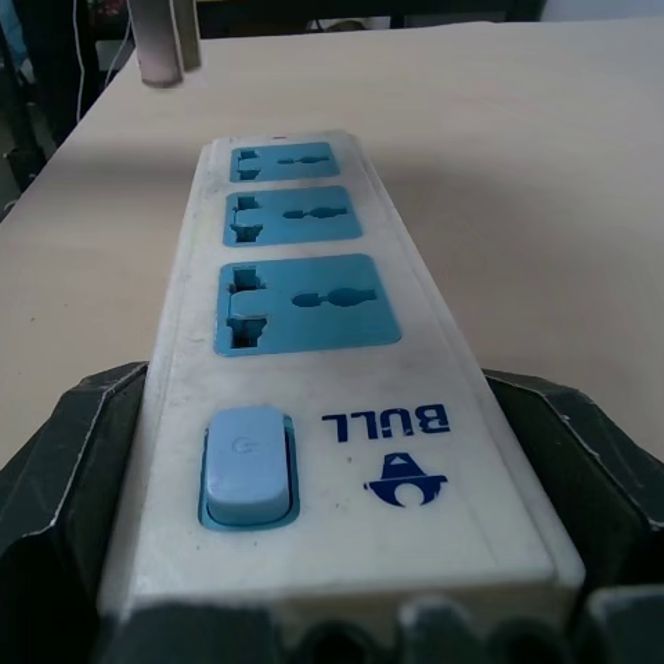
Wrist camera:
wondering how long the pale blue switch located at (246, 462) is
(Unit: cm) 1.6 cm.
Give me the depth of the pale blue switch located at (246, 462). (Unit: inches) 2.8 in.
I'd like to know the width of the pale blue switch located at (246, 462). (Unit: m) 0.011 m.
